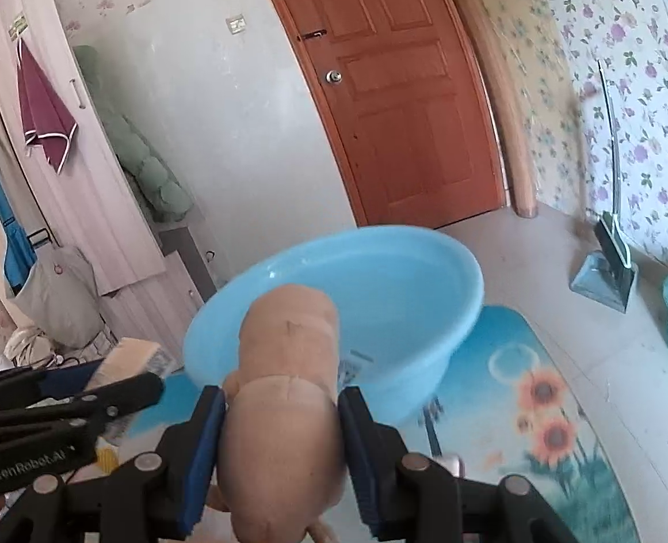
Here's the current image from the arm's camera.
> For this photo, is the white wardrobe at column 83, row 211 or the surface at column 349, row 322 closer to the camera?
surface at column 349, row 322
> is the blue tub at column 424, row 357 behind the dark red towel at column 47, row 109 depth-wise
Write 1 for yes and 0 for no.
0
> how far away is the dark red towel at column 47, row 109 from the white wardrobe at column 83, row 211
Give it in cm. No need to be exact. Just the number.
33
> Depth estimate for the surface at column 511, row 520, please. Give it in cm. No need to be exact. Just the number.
5
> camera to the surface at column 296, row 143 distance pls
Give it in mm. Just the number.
1518
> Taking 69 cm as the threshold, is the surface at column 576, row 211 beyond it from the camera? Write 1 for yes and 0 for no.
1
